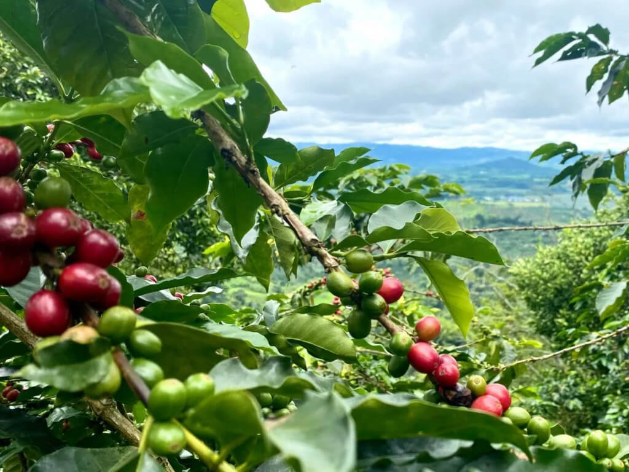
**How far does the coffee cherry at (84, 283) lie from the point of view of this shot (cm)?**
19.7 centimetres

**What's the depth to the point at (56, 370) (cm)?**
18.7 centimetres

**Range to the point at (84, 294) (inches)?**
7.8 inches

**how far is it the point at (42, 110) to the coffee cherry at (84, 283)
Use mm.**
57 millimetres

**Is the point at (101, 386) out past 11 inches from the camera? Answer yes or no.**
no

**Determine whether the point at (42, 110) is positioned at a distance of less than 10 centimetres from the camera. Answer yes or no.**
no

